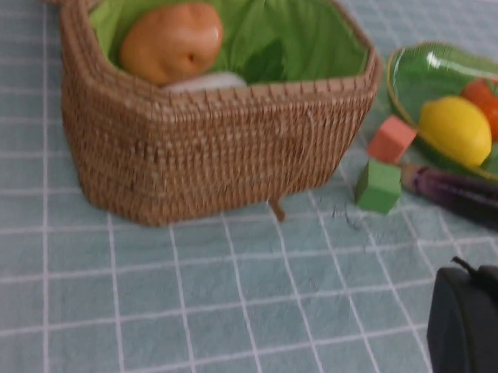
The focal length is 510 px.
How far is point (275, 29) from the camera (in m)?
0.52
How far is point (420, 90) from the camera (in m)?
0.68
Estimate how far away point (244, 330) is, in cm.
39.5
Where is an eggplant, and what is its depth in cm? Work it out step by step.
Position in the image: (481, 201)
Edge pixels: (460, 216), (475, 177)
Span in the image = √((475 - 460)² + (216 - 177)²) = 42 px
Real span ≈ 4.3 cm
Distance from the camera = focal length · real span / span in the image = 510 · 4.3 / 42 = 52.2 cm
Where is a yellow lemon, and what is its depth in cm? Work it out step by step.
Position in the image: (454, 125)
Edge pixels: (425, 103), (489, 153)
Span in the image = √((489 - 425)² + (153 - 103)²) = 81 px
Real span ≈ 8.9 cm
Distance from the camera = focal length · real span / span in the image = 510 · 8.9 / 81 = 56.0 cm
